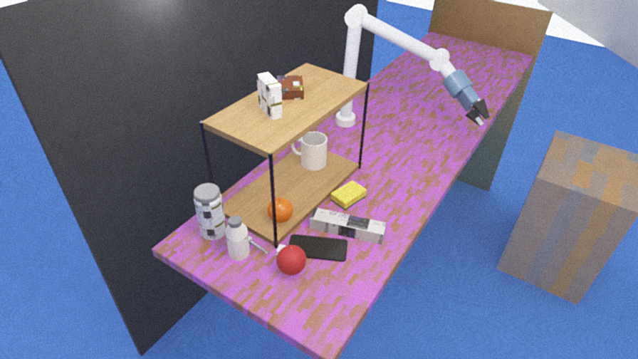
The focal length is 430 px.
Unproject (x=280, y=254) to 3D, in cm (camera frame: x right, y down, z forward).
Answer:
(-8.8, 17.4, 99.8)

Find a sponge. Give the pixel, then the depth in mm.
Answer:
(348, 195), 1207 mm

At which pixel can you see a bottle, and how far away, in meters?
[237,238], 1.008 meters

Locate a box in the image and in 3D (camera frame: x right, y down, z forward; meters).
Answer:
(347, 226), at (0.074, 0.119, 1.100)

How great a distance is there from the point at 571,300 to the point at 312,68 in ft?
5.424

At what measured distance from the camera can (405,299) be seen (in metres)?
1.986

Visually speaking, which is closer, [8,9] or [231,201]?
[8,9]

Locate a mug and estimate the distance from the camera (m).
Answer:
(312, 153), 1.271 m

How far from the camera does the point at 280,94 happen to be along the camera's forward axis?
0.979m

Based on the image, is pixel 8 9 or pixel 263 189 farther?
pixel 263 189

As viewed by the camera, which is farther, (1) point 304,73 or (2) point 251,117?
(1) point 304,73

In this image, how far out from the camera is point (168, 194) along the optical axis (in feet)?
5.031

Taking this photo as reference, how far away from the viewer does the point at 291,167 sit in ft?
4.333

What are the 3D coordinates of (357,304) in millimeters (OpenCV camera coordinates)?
(85, 280, 967)

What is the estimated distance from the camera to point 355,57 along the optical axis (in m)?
1.379

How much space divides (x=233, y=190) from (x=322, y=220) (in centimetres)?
30.3

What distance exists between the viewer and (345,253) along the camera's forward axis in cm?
106.9

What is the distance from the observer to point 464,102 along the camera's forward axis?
53.65 inches

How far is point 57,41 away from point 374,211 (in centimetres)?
89.8

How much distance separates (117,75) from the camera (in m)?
1.192

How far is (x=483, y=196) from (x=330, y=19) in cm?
136.6
